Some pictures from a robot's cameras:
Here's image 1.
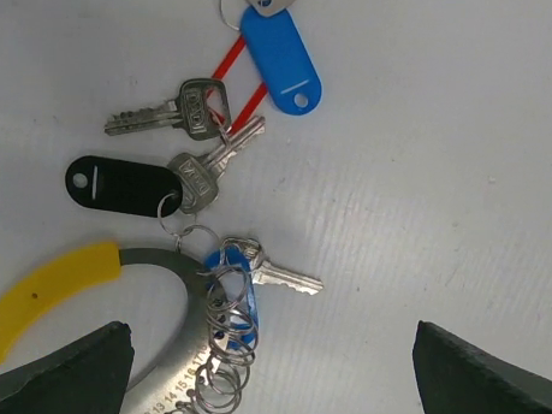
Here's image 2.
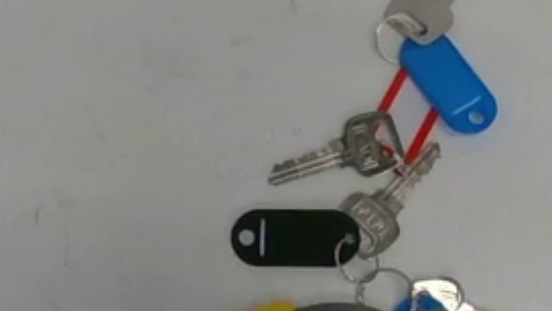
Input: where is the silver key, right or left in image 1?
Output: left
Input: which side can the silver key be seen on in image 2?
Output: right
